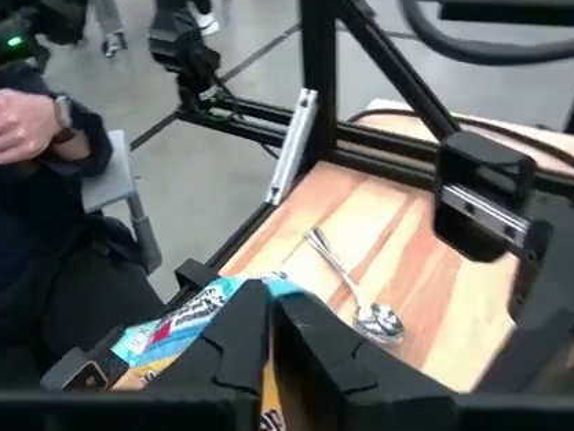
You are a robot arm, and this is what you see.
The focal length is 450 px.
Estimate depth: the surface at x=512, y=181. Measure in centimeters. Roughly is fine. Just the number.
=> 20
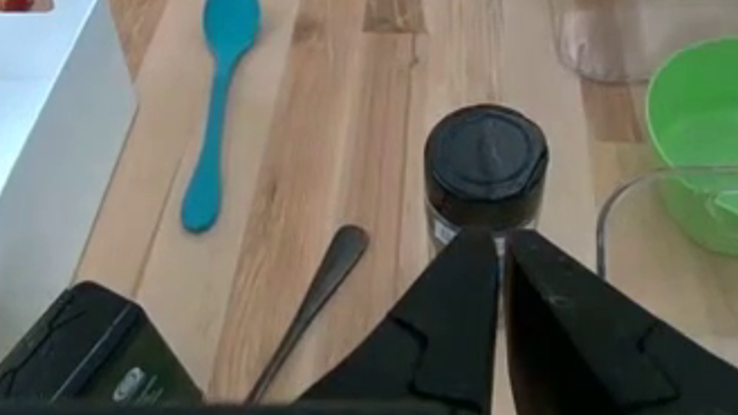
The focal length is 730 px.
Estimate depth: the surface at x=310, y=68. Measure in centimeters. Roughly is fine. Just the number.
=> 43
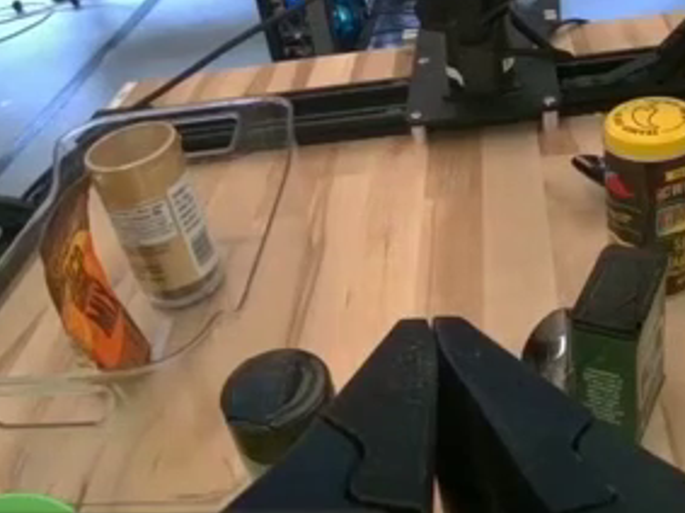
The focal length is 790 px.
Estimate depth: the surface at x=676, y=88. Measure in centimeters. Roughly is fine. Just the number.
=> 61
